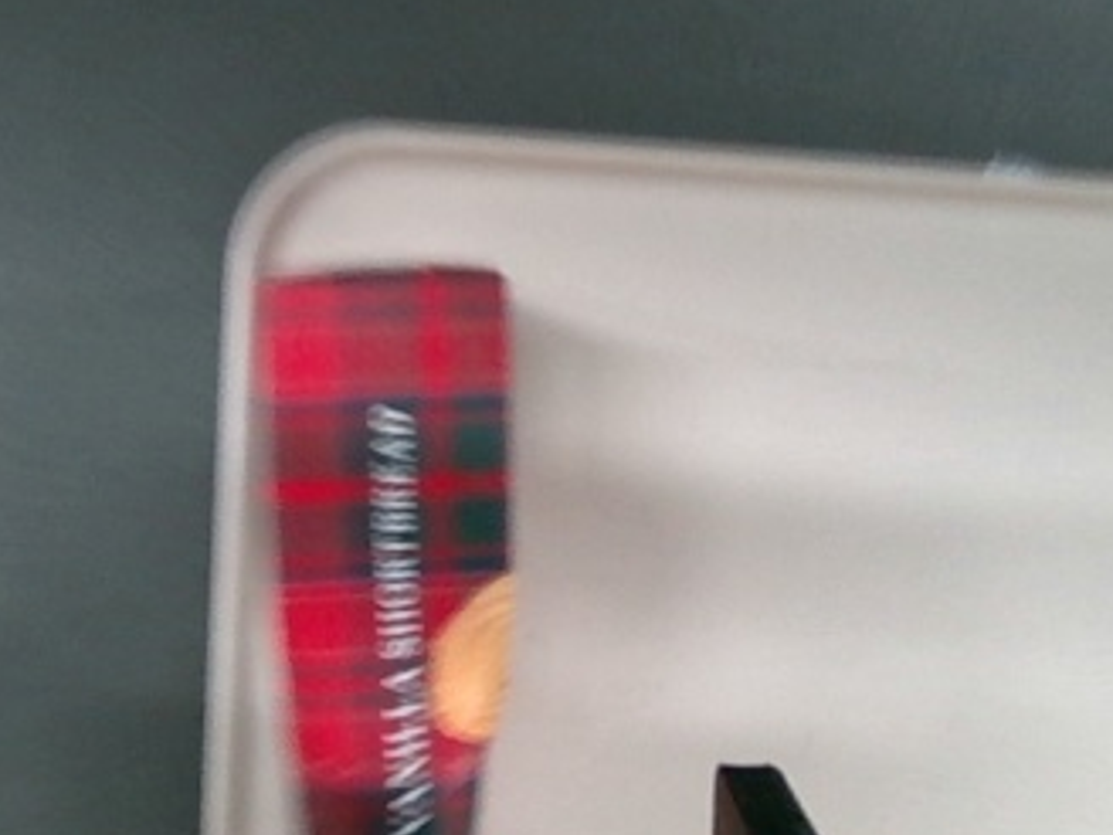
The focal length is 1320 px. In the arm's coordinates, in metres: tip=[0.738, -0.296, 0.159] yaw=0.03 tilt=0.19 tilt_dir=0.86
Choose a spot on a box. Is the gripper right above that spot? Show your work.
Box: at (388, 575)
Going straight down, the gripper lands at: (302, 685)
Offset right in the picture ≈ 0.014 m
Offset up in the picture ≈ 0.018 m
Picture right, in the arm's axes = (cos(yaw), sin(yaw)) = (cos(0.03), sin(0.03)) = (1.000, 0.030)
Picture up, in the arm's axes = (-sin(yaw), cos(yaw)) = (-0.030, 1.000)
Move = offset right × picture right + offset up × picture up = 0.014 × (1.000, 0.030) + 0.018 × (-0.030, 1.000) = (0.013, 0.018) m
New position = tip + move = (0.738, -0.296) + (0.013, 0.018) = (0.751, -0.278) m
Length of the move = √(0.013² + 0.018²) = 0.022 m
Lined up (within 0.02 m)? 0.022 ≥ 0.02, so no
